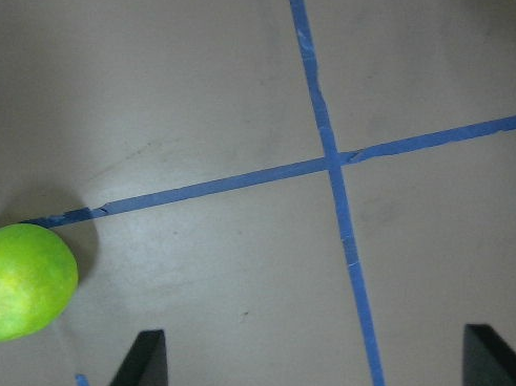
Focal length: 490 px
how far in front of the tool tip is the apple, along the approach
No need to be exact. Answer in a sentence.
Moving straight along its axis, the tool tip reaches the level of the apple after 16 centimetres.
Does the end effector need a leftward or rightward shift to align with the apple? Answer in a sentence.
For alignment with the apple, the direction of travel is left.
